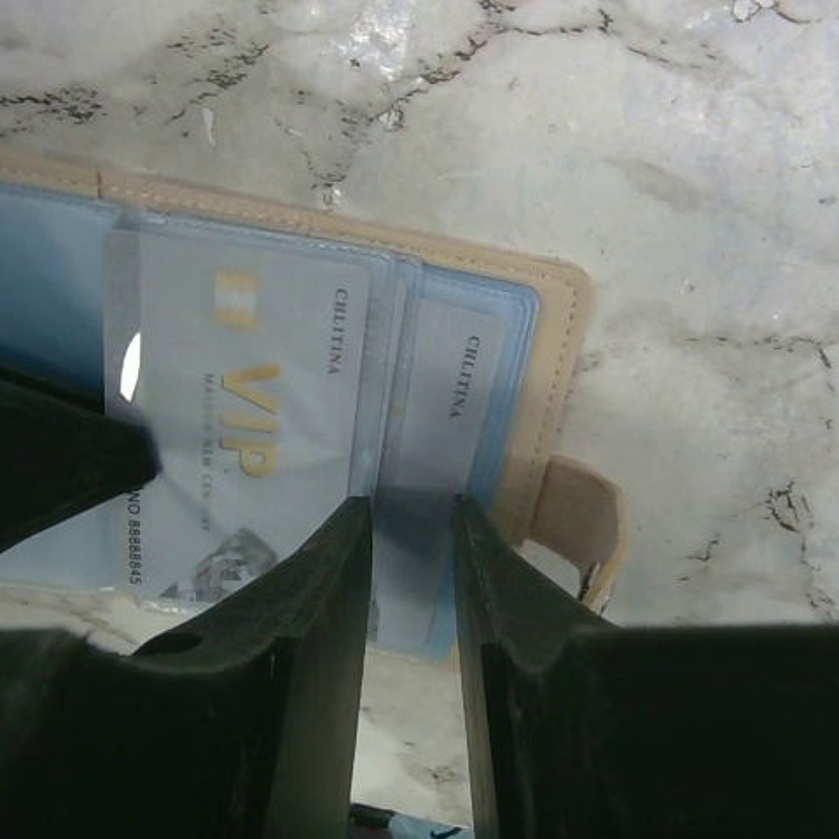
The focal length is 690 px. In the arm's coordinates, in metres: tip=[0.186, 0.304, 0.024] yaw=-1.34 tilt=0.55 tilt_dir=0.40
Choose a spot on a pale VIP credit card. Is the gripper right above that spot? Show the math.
Pale VIP credit card: pixel (250, 437)
Where the gripper would land: (413, 501)
Offset right in the picture ≈ -0.035 m
Offset up in the picture ≈ 0.016 m
Picture right, in the arm's axes = (cos(yaw), sin(yaw)) = (cos(-1.34), sin(-1.34)) = (0.229, -0.973)
Picture up, in the arm's axes = (-sin(yaw), cos(yaw)) = (0.973, 0.229)
Move = offset right × picture right + offset up × picture up = -0.035 × (0.229, -0.973) + 0.016 × (0.973, 0.229) = (0.008, 0.038) m
Target = tip + move = (0.186, 0.304) + (0.008, 0.038) = (0.194, 0.342) m
Length of the move = √(0.008² + 0.038²) = 0.039 m
Lined up (within 0.02 m)? 0.039 ≥ 0.02, so no
